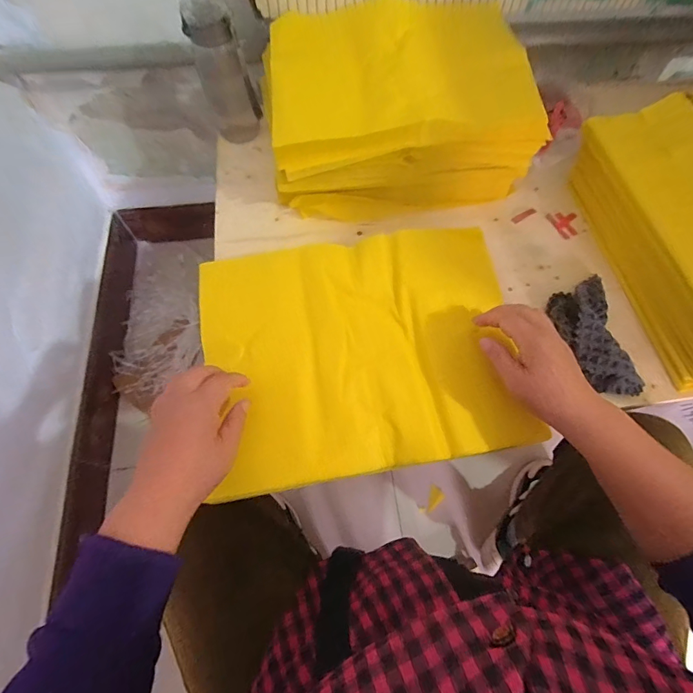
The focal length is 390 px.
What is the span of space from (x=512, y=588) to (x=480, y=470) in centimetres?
55.2

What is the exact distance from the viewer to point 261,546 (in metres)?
0.430

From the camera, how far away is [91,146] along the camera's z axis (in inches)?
33.74

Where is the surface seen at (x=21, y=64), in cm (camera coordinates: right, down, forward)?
(-56.5, -49.2, 70.4)

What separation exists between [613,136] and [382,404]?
48.9 centimetres

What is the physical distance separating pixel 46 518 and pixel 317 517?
46.2 cm

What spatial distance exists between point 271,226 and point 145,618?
1.625 ft

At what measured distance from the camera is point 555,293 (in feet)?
1.752

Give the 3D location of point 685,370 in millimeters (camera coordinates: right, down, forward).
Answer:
(429, 30, 472)

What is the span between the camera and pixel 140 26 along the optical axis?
25.10 inches

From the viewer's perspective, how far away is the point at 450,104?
0.493m

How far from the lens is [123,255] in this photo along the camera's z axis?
1014mm

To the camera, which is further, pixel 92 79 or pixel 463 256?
pixel 92 79

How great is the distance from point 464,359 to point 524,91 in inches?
14.69

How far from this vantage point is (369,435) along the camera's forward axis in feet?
1.285

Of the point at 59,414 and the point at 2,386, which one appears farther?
the point at 59,414

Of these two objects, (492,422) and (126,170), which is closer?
(492,422)

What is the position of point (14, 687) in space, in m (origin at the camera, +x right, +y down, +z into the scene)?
(-0.197, 0.204, 0.242)

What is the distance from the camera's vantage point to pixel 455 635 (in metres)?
0.224

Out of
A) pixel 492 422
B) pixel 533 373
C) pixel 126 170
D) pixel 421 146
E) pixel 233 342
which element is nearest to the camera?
pixel 533 373

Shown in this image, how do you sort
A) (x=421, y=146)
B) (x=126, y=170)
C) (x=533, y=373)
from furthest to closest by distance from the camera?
(x=126, y=170) → (x=421, y=146) → (x=533, y=373)

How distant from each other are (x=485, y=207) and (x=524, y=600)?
53.5 cm

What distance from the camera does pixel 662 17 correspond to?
28.26 inches
